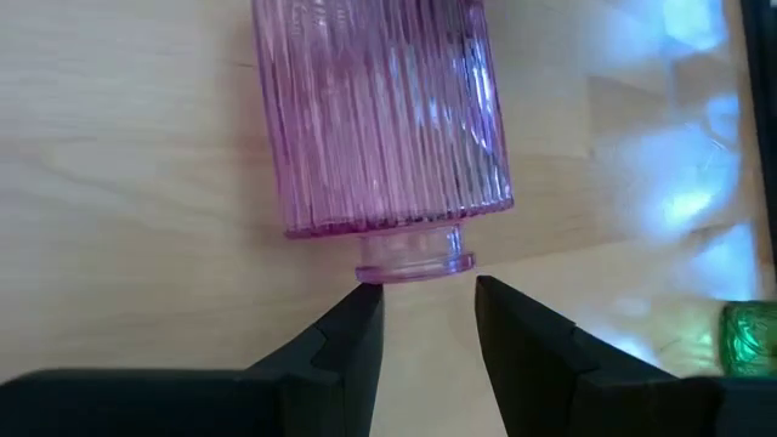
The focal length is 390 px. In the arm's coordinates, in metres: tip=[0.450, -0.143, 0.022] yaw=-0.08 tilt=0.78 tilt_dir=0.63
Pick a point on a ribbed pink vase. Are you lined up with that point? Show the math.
Ribbed pink vase: pixel (376, 66)
Where the gripper would land if lowered straight down: (378, 288)
Offset right in the picture ≈ -0.024 m
Offset up in the picture ≈ 0.054 m
Picture right, in the arm's axes = (cos(yaw), sin(yaw)) = (cos(-0.08), sin(-0.08)) = (0.997, -0.080)
Picture up, in the arm's axes = (-sin(yaw), cos(yaw)) = (0.080, 0.997)
Move = offset right × picture right + offset up × picture up = -0.024 × (0.997, -0.080) + 0.054 × (0.080, 0.997) = (-0.020, 0.056) m
New position = tip + move = (0.450, -0.143) + (-0.020, 0.056) = (0.430, -0.087) m
Length of the move = √((-0.020)² + 0.056²) = 0.059 m
Lined up (within 0.02 m)? 0.059 ≥ 0.02, so no
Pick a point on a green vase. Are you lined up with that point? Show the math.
Green vase: pixel (748, 317)
Where the gripper would land if lowered straight down: (378, 288)
Offset right in the picture ≈ 0.319 m
Offset up in the picture ≈ -0.029 m
Picture right, in the arm's axes = (cos(yaw), sin(yaw)) = (cos(-0.08), sin(-0.08)) = (0.997, -0.080)
Picture up, in the arm's axes = (-sin(yaw), cos(yaw)) = (0.080, 0.997)
Move = offset right × picture right + offset up × picture up = 0.319 × (0.997, -0.080) + (-0.029) × (0.080, 0.997) = (0.316, -0.054) m
New position = tip + move = (0.450, -0.143) + (0.316, -0.054) = (0.766, -0.197) m
Length of the move = √(0.316² + (-0.054)²) = 0.321 m
Lined up (within 0.02 m)? 0.321 ≥ 0.02, so no
